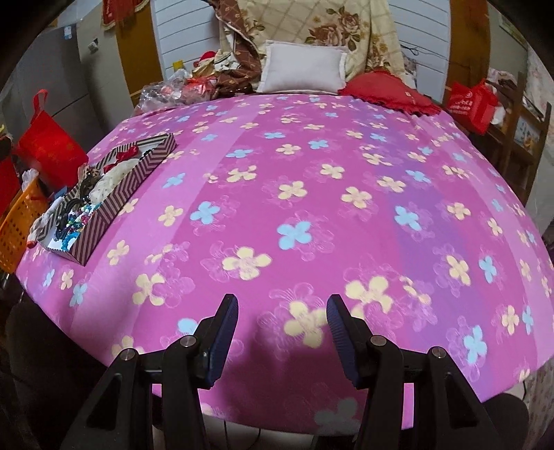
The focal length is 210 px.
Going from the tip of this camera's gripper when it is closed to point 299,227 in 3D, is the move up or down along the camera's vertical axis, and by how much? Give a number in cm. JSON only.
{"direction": "up", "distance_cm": 5.6}

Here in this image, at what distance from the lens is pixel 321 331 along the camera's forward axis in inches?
6.32

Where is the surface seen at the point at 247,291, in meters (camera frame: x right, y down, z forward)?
(-0.028, 0.041, 0.187)

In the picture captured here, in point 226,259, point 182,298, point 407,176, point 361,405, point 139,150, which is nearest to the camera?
point 361,405

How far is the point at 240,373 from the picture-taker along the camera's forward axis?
5.61 inches

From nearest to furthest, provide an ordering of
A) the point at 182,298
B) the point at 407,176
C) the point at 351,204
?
the point at 182,298 → the point at 351,204 → the point at 407,176

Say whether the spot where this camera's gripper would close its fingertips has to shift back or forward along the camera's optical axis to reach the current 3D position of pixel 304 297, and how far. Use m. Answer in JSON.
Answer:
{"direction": "forward", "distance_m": 0.051}

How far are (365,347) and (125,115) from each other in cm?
194.1

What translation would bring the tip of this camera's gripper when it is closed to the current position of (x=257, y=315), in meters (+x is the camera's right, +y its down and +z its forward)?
(-0.019, 0.022, 0.044)

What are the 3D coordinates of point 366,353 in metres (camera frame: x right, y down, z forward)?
(0.033, 0.041, 0.069)

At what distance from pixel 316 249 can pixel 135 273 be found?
20.5cm

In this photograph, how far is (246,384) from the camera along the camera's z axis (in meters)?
0.137

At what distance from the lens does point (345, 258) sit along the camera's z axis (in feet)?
0.662

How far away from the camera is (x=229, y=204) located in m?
0.263

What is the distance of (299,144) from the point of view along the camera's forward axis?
1.166ft

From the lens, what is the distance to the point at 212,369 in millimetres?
65

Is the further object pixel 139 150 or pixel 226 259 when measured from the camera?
pixel 139 150

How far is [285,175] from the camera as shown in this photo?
294mm

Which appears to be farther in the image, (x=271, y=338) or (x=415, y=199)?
(x=415, y=199)

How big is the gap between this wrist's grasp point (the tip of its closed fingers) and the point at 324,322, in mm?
58

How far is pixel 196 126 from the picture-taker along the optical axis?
47.9cm

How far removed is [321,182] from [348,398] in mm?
254

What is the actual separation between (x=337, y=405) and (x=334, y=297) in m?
0.092

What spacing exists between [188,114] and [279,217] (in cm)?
63.2

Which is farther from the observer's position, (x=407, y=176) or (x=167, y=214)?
(x=407, y=176)

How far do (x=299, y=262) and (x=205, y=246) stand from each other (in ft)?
0.335

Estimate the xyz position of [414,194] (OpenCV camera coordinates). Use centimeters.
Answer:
(19.7, -7.4, 25.9)
